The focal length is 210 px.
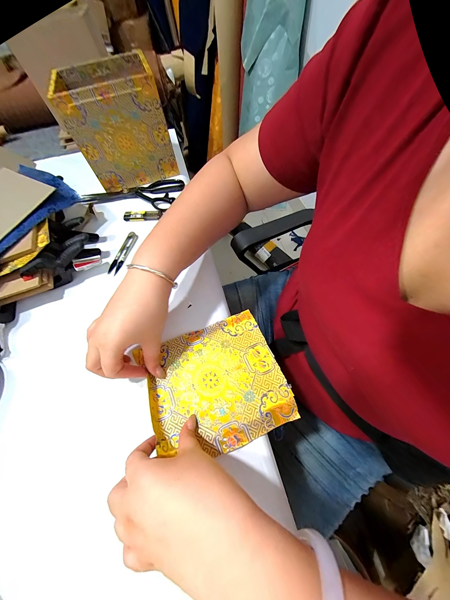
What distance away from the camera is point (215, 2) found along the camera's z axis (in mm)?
927

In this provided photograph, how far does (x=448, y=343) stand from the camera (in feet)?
0.486

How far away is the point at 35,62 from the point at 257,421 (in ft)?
2.419

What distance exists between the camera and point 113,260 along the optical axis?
0.421 meters

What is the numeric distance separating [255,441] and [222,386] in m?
0.074

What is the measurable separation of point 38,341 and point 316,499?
0.539 metres

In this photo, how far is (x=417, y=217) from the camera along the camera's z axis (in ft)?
0.545

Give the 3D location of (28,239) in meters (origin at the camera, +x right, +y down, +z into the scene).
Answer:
(-0.329, -0.101, 0.355)

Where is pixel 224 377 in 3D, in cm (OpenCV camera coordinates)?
(0.0, 10.6, 29.2)

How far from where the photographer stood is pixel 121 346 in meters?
0.240

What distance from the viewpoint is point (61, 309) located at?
378 millimetres

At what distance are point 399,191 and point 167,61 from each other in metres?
0.880

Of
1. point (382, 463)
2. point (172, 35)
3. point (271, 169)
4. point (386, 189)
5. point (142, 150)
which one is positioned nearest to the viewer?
point (386, 189)

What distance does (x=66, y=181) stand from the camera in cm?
68.7

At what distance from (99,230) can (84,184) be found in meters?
0.418

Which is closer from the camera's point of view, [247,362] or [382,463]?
[247,362]

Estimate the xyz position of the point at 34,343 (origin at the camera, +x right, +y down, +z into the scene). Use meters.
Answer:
(-0.314, 0.072, 0.351)

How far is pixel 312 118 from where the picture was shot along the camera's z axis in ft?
0.695

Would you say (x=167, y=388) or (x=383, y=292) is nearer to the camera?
(x=383, y=292)

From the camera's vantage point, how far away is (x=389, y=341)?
178 millimetres

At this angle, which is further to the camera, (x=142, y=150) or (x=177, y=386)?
(x=142, y=150)

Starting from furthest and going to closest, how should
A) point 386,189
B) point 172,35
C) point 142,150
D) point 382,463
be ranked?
point 172,35 > point 142,150 > point 382,463 > point 386,189

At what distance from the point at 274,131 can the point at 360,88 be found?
10.2cm
